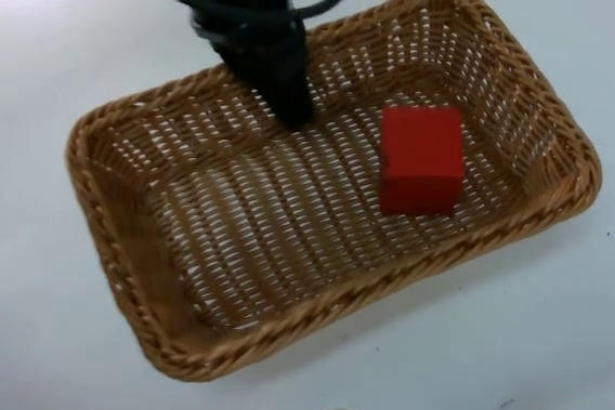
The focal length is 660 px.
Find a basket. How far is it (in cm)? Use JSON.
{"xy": [241, 233], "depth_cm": 52.8}
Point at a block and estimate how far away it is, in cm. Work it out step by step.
Pixel: (422, 173)
Edges: (422, 107), (422, 214)
Span in pixels = 214 - 107 = 107 px
True span ≈ 8.4 cm
Depth = focal length * true span / span in pixels = 660 * 8.4 / 107 = 51.8 cm
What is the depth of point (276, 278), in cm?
50.9
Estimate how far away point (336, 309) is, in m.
0.391
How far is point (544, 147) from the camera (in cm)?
49.7
